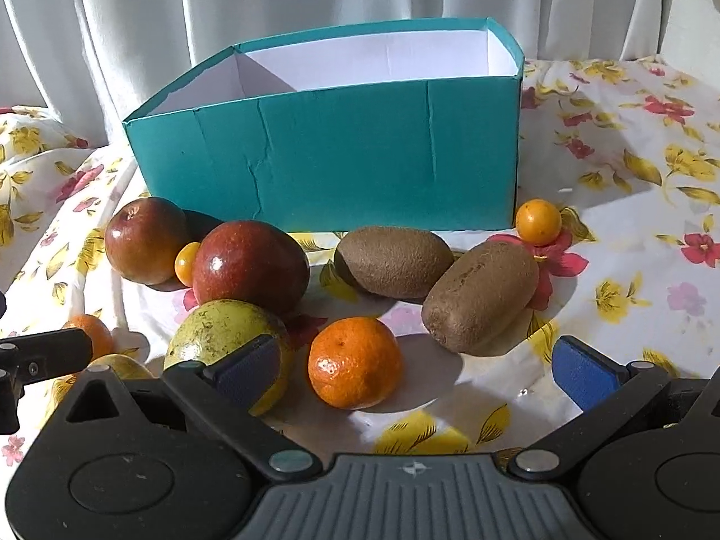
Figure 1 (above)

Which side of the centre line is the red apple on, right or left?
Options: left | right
left
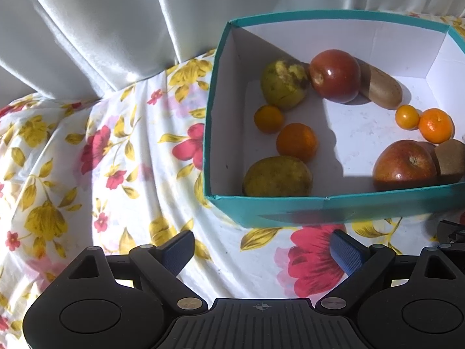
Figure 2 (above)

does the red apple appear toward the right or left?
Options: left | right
right
